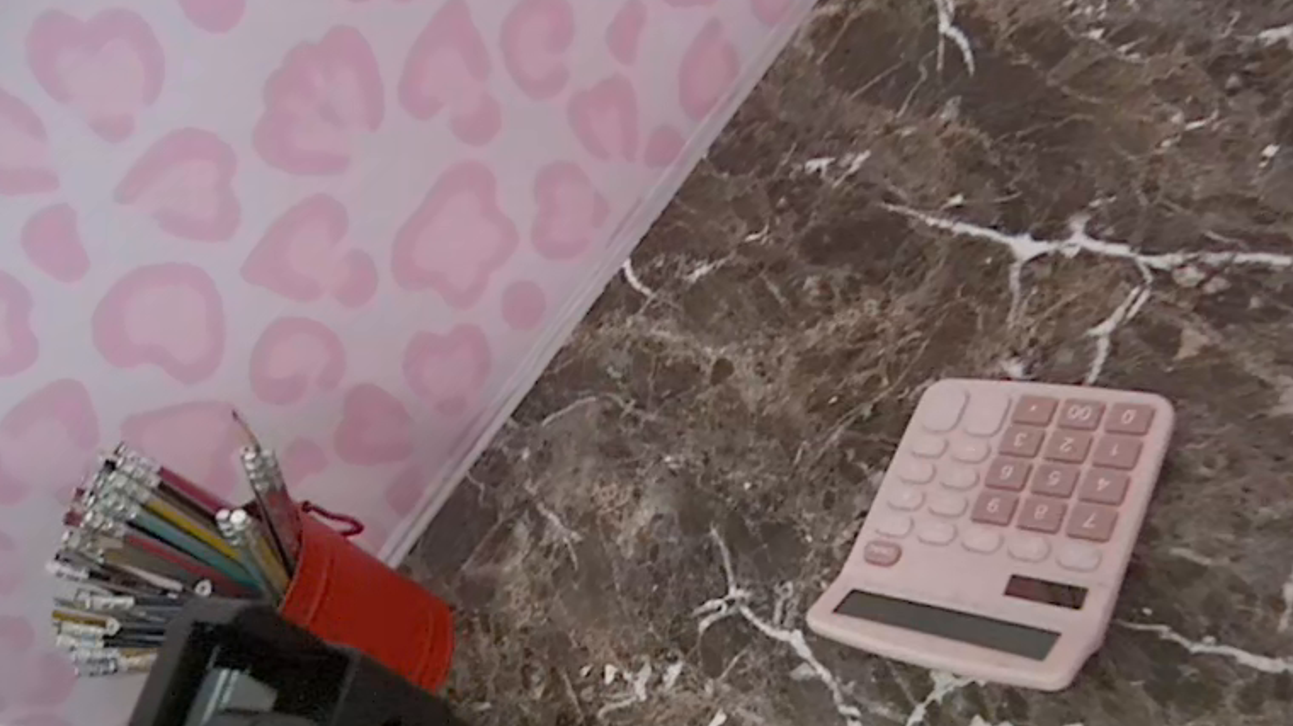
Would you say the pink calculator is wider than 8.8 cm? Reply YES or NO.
YES
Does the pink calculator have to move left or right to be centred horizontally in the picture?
left
